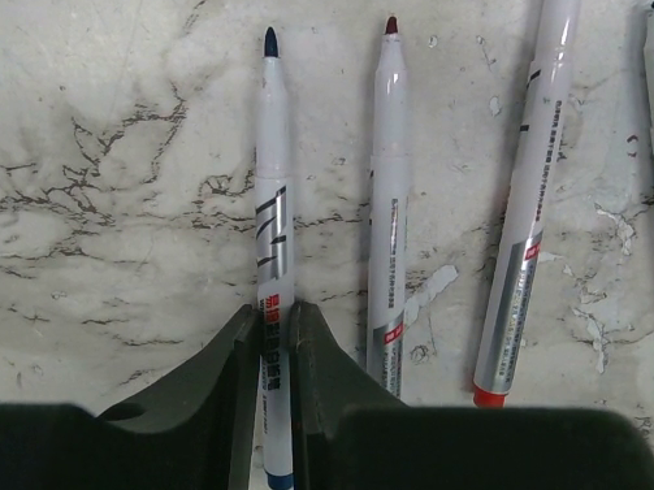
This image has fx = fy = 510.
<question>What's the length of the vector from the surface at (4,35) to the surface at (518,154) (centimetres)? Leave out the unit.</question>
<answer>13.5</answer>
<question>quick q: the surface at (282,407) under 8.6 cm from the cam?</question>
<answer>No</answer>
<question>The surface at (4,35) and the surface at (613,274): which one is nearer to the camera?</question>
<answer>surface at (4,35)</answer>
<question>Need depth of the surface at (518,154) from the camera. (in centimetres) Leave out the unit.</question>
<answer>13.6</answer>
<question>What distance is the surface at (428,471) from the camera at (centimetres)? Leave out the unit.</question>
<answer>3.1</answer>
<question>For the log: distance between the surface at (393,56) and the surface at (613,274) (centimetres)? Leave out the unit.</question>
<answer>9.2</answer>
<question>How far does the camera sit from the surface at (46,22) (centimetres)? Leave out the unit.</question>
<answer>12.4</answer>
<question>How much distance lies between the surface at (282,407) and the surface at (46,22), point to point (centimetres)? Leave out the unit.</question>
<answer>12.0</answer>
